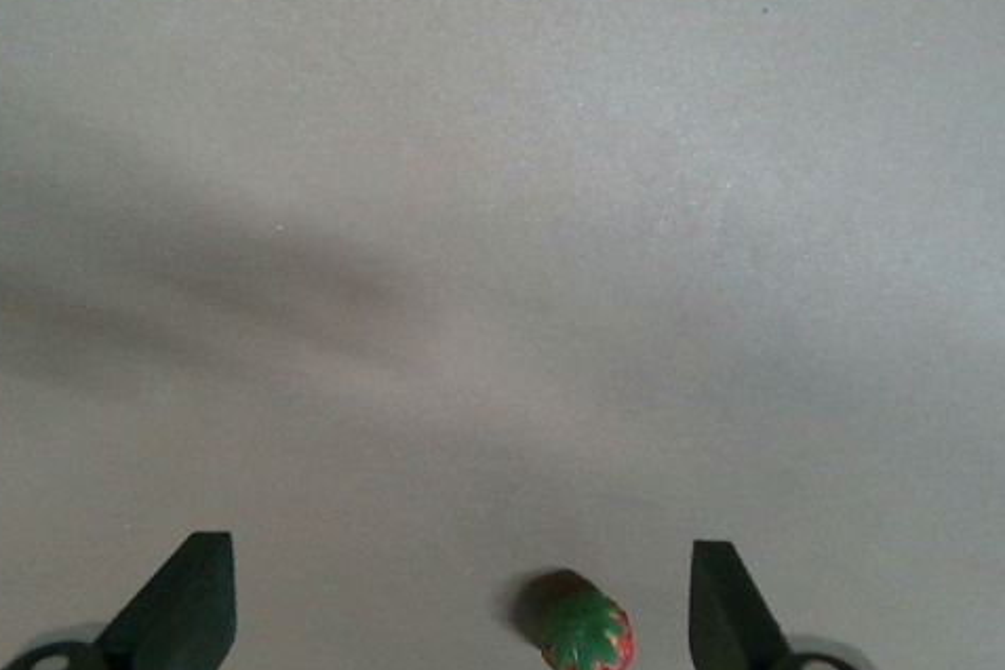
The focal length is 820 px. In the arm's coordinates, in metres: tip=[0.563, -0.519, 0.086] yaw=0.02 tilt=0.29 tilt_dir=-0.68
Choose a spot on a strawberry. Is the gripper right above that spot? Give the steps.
Strawberry: at (588, 639)
Spot straight below the gripper: (413, 407)
Gap right in the image ≈ 0.049 m
Gap up in the image ≈ -0.074 m
Image right, in the arm's axes = (cos(yaw), sin(yaw)) = (cos(0.02), sin(0.02)) = (1.000, 0.020)
Image up, in the arm's axes = (-sin(yaw), cos(yaw)) = (-0.020, 1.000)
Move = gap right · image right + gap up · image up = 0.049 · (1.000, 0.020) + (-0.074) · (-0.020, 1.000) = (0.050, -0.073) m
New position = tip + move = (0.563, -0.519) + (0.050, -0.073) = (0.613, -0.592) m
Distance to move = √(0.050² + (-0.073)²) = 0.088 m
Lined up (within 0.02 m)? 0.088 ≥ 0.02, so no
